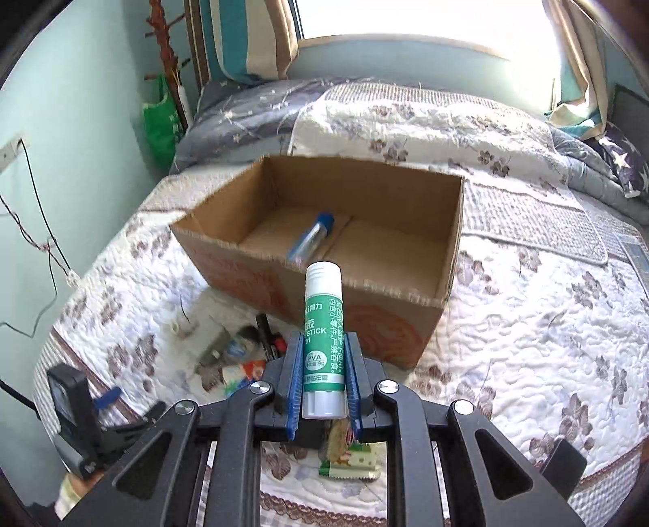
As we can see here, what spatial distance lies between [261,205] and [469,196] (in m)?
0.418

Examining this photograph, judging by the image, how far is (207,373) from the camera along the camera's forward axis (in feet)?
0.912

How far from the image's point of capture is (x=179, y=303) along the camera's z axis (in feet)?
1.187

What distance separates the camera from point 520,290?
0.285m

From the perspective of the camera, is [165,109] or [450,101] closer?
[450,101]

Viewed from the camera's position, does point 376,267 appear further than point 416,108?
No

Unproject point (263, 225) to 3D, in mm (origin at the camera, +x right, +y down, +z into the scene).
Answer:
(-107, -95, 448)

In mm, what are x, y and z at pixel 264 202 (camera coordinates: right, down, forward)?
(-105, -139, 443)

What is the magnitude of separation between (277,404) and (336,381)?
3.3 centimetres

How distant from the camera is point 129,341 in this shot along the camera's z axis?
317mm

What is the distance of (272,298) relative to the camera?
0.276 metres

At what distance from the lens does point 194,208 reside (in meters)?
0.315

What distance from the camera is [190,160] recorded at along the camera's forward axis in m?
0.750

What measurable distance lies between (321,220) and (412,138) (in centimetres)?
40.0

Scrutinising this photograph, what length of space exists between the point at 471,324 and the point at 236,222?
387 millimetres

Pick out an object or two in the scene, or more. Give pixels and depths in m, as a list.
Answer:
- upright glue stick (323, 337): 0.106 m

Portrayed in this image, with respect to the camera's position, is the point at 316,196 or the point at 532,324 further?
the point at 316,196

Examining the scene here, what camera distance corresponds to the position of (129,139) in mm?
808
